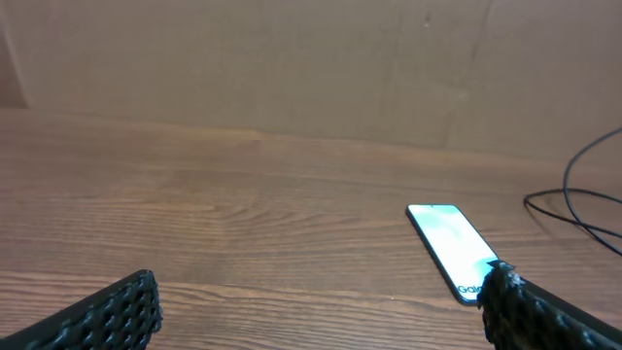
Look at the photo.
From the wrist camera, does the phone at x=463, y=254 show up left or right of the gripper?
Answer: My answer: right.
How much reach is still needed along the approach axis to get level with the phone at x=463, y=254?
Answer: That'd be 8.3 inches.
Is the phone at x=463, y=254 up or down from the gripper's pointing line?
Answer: The gripper should go down.
